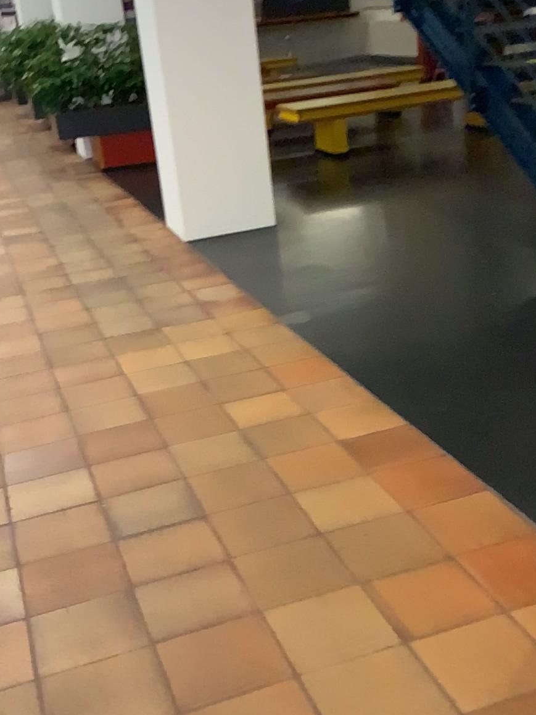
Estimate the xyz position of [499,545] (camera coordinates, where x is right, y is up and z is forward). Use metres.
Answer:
(0.58, -0.47, 2.44)

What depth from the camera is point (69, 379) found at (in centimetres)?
386

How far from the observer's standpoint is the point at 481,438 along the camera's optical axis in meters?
2.99

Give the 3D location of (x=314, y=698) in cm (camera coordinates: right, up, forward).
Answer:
(9, -68, 198)

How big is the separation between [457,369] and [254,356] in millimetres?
836

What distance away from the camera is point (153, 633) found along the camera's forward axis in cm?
225

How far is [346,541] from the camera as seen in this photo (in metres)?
2.54

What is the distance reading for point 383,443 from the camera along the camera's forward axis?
305 cm

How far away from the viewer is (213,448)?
3152mm

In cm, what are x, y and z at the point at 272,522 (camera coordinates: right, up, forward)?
(1, -45, 266)

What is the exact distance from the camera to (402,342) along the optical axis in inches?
152

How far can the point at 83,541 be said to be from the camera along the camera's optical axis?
2681 millimetres

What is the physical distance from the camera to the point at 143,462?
311 cm
